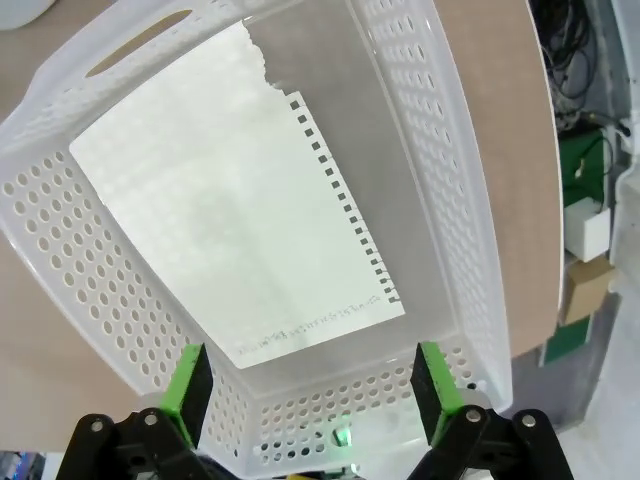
Which sits in front relative to the camera, the surface at x=197, y=46 or the surface at x=347, y=351?
The surface at x=197, y=46 is nearer.

Report the point-to-point distance between the surface at x=225, y=453 and the surface at x=553, y=287.
29.4 cm

How much distance separates the camera from the surface at x=516, y=275?
Around 25.1 cm.

Guess how far the surface at x=225, y=453 is from the lens.
It's 23.9 cm away.

Would you say the surface at x=349, y=449 sits under 10 cm away from the camera?
no

